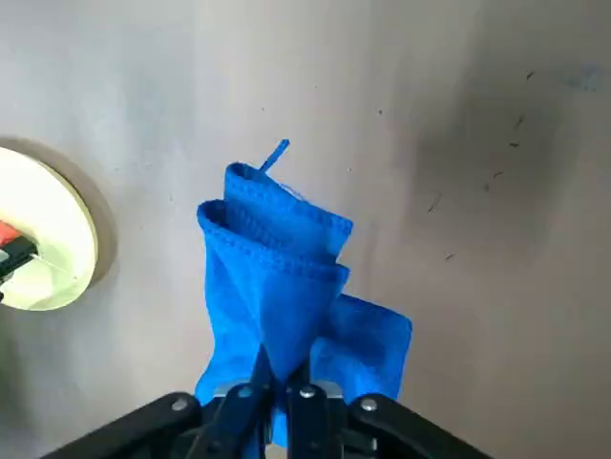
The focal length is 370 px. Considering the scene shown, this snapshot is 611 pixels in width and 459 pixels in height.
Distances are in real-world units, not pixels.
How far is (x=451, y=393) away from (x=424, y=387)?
3.2 cm

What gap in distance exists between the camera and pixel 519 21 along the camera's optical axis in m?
0.287

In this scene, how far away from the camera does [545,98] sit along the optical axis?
305mm

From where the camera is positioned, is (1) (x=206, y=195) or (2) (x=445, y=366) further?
(2) (x=445, y=366)

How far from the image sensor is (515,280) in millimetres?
365

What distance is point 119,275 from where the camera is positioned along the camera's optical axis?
0.411 metres

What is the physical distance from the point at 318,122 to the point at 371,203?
8.9cm

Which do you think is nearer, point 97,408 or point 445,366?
point 445,366

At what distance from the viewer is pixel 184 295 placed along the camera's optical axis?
0.412 m

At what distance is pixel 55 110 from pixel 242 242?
335 millimetres

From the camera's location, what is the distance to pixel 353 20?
0.979 ft

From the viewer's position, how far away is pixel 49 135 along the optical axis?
1.180 ft

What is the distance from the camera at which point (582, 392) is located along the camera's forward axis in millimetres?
407

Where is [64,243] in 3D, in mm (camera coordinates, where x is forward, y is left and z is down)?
(393, 260, 13)

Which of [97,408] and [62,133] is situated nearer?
[62,133]

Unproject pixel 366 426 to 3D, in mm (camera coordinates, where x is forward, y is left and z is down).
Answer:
(97, -16, 52)

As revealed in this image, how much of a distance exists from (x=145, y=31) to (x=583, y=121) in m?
0.381

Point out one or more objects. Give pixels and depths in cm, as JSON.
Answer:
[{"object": "blue cloth", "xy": [286, 277], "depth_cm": 12.6}]
